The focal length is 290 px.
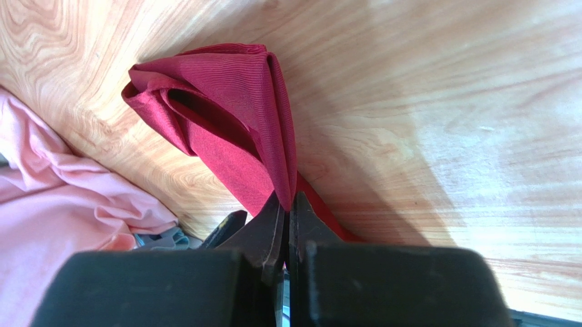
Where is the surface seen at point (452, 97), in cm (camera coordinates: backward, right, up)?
(-11.8, 6.7, 2.6)

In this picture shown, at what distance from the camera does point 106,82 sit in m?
0.243

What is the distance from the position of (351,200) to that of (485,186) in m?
0.083

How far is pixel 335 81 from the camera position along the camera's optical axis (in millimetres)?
138

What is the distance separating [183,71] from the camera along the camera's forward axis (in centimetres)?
15.0

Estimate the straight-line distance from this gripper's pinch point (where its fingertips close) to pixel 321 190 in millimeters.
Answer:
70

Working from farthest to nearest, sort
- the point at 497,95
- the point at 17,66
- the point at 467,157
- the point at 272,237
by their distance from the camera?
the point at 17,66 → the point at 467,157 → the point at 497,95 → the point at 272,237

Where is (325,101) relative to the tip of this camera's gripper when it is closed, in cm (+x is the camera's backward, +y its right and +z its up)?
(-0.1, 2.0, 4.8)

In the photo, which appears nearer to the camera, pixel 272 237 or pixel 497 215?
pixel 272 237

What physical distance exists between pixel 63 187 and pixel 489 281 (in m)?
0.559

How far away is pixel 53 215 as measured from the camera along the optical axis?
0.441m

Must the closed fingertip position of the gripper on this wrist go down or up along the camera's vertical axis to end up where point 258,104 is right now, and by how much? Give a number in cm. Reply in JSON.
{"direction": "up", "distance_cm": 4.0}

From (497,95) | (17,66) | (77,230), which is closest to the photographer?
(497,95)

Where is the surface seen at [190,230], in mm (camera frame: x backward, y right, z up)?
(-492, -163, -114)

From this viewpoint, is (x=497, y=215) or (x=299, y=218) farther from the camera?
(x=497, y=215)

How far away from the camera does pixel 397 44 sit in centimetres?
11.2

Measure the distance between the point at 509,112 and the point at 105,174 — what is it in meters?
0.475

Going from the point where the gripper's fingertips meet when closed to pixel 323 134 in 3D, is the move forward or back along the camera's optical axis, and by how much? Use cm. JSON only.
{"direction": "forward", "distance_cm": 2.0}

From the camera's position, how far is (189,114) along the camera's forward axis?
17.7 cm

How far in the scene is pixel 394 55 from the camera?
0.116 m

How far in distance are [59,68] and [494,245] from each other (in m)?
0.369

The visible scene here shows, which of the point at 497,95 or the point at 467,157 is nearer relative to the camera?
the point at 497,95

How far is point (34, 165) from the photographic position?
42.6 centimetres

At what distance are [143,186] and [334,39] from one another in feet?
1.280

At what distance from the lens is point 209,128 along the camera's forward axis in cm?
18.0

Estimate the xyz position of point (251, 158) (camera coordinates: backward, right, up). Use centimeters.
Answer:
(-19.1, -2.3, 0.3)

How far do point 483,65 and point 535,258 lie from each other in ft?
0.422
